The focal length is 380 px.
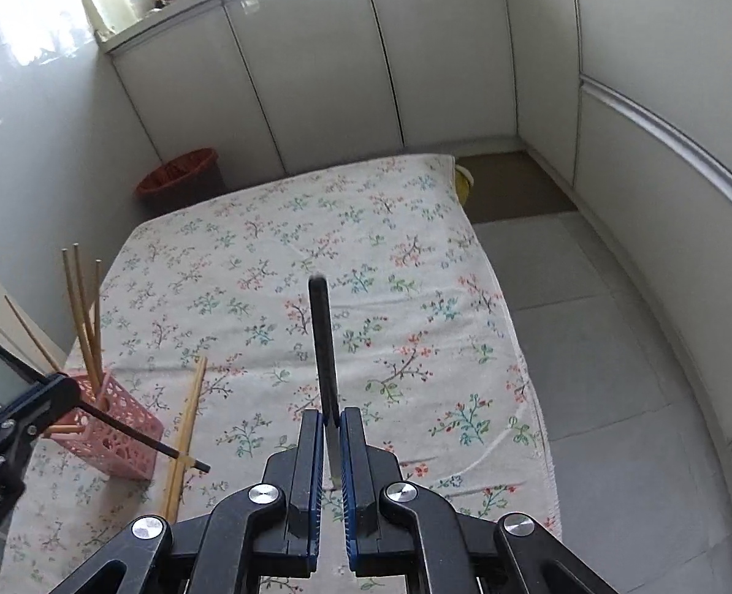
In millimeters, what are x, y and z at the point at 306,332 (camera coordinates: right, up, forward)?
(-63, -38, 401)

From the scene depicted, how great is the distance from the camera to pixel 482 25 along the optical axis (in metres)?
0.870

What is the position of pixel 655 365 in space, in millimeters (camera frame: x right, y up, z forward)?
(591, -123, 590)

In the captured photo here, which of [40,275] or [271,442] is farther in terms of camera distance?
[40,275]

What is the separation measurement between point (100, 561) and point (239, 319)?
15.85 inches

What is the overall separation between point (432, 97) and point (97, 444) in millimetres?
1180

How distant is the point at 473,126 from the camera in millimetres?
1123

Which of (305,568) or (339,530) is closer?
(305,568)

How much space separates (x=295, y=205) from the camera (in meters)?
0.582

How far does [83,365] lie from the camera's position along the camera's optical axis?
1.410 ft

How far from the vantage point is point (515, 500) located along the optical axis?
9.37 inches

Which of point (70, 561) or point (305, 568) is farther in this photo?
point (70, 561)

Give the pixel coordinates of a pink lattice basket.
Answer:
(114, 437)

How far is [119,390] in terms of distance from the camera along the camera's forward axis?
0.957 feet

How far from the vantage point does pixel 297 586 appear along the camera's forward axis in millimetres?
218

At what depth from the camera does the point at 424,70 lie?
98.0 centimetres

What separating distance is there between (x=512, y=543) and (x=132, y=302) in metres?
0.595

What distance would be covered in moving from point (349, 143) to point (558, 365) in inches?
35.14
